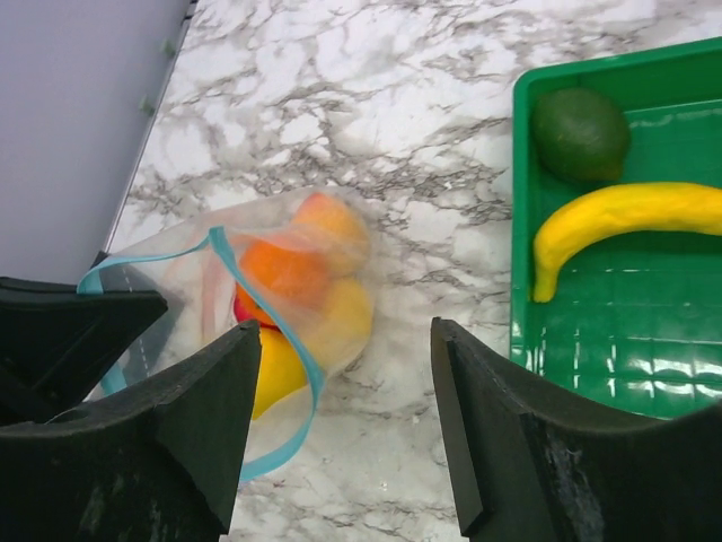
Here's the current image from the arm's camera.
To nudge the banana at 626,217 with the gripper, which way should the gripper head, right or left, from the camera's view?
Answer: Right
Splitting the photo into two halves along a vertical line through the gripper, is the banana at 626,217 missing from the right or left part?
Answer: Left
